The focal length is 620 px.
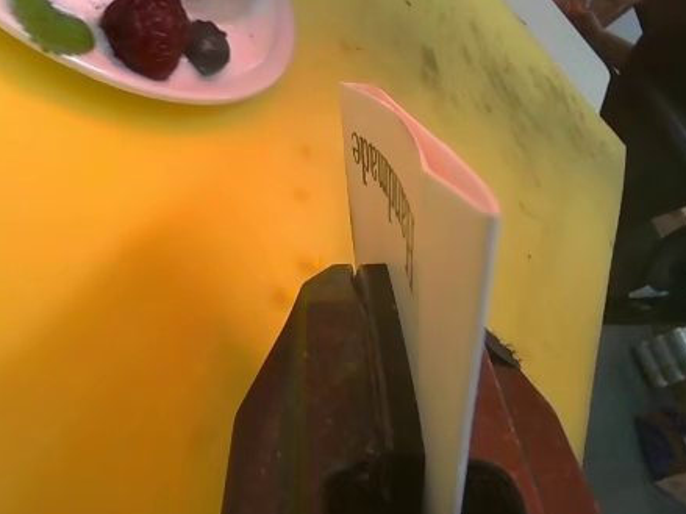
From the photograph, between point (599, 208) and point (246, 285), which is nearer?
point (246, 285)

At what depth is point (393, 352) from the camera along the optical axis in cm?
6.8

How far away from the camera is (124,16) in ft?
0.417

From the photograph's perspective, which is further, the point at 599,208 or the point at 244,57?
the point at 599,208

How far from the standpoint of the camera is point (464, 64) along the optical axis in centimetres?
30.8

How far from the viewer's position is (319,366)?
67 millimetres

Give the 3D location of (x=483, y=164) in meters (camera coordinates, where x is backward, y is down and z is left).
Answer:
(-0.267, -0.040, -0.061)

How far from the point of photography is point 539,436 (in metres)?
0.066

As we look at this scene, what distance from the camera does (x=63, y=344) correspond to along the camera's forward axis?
11.0 centimetres

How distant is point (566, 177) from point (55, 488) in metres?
0.293

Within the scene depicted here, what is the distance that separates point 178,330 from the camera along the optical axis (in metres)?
0.126

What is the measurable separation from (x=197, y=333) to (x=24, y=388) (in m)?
0.036

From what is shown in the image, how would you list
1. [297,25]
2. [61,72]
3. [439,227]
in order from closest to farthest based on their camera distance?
[439,227] < [61,72] < [297,25]

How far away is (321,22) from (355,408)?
0.196 m

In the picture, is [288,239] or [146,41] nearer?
[146,41]

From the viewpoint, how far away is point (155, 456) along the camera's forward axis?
11.1 cm

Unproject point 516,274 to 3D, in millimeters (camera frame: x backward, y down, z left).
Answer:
(-239, 7, -67)

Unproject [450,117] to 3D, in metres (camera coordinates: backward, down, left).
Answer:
(-0.268, -0.060, -0.047)

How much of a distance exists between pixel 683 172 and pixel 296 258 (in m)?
1.031

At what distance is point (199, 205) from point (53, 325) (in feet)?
0.157

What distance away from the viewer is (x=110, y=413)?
0.359 feet

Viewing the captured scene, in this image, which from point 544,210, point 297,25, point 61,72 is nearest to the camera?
point 61,72

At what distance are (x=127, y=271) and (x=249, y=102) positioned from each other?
0.073m
